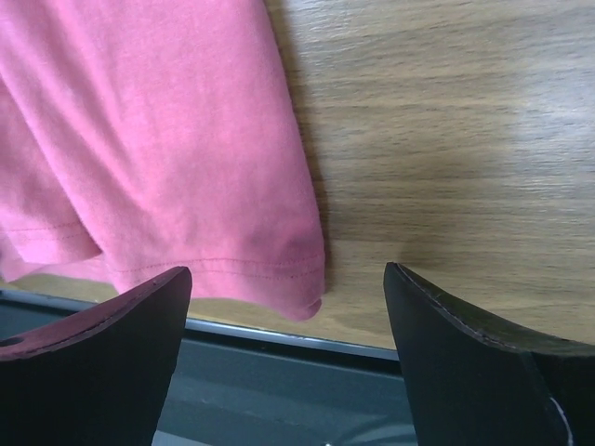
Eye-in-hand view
Query: Depth estimate for the spot at pixel x=54, y=115, please.
Result: Its depth is about 168 millimeters.
Query: how far between the spot at pixel x=57, y=319 and the spot at pixel x=111, y=171
Result: I'd say 167 millimeters.
Query: The spot at pixel x=575, y=298 closer than 70 millimeters to the lens? Reply YES or NO.
Result: NO.
